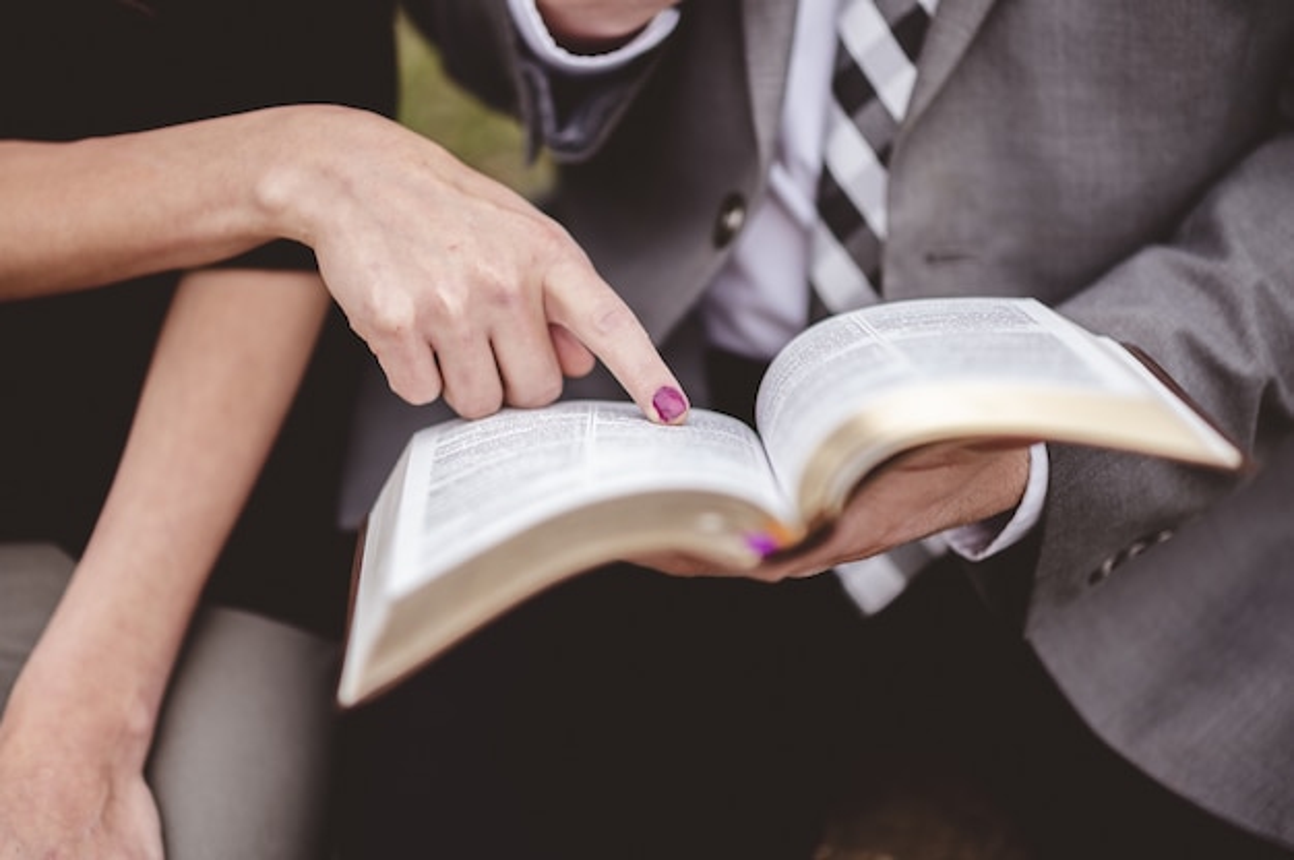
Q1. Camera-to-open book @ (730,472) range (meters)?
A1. 0.513 m

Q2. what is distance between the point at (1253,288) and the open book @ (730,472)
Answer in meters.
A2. 0.266 m

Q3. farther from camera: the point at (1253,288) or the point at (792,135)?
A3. the point at (792,135)

